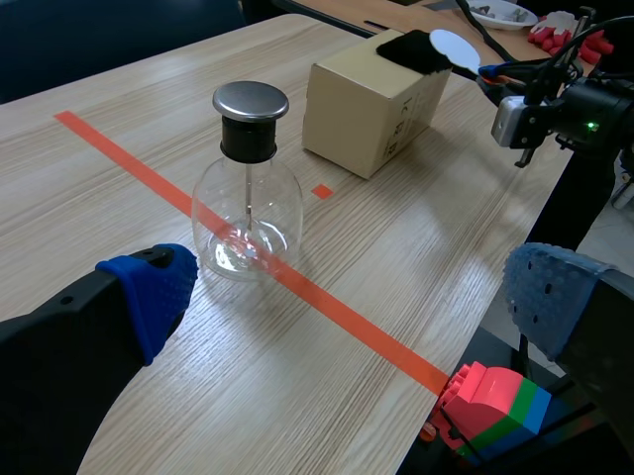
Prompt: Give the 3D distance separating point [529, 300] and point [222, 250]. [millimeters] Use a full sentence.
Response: Measured point to point, point [529, 300] and point [222, 250] are 257 mm apart.

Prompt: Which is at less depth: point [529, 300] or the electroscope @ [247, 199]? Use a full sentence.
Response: Between the electroscope @ [247, 199] and point [529, 300], the nearer to the camera turns out to be point [529, 300].

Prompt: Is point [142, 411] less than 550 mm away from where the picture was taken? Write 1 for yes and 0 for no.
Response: 1

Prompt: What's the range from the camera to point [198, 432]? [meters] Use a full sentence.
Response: From the lens, point [198, 432] is about 0.258 m away.

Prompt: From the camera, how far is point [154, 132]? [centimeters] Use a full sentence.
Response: From the lens, point [154, 132] is about 46.9 cm away.

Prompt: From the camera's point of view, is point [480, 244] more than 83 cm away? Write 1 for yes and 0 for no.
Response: 0

